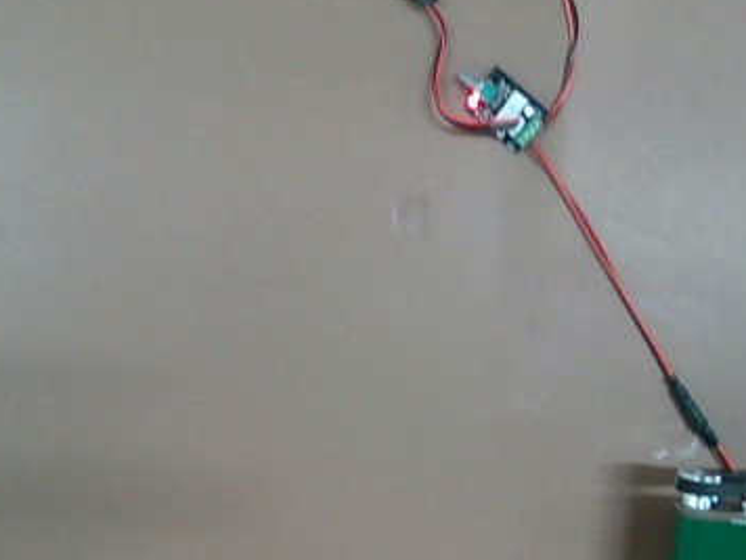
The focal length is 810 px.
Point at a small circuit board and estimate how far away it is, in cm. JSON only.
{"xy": [495, 99], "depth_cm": 54.3}
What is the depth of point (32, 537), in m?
0.558
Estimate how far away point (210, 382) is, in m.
0.557
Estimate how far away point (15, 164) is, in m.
0.535
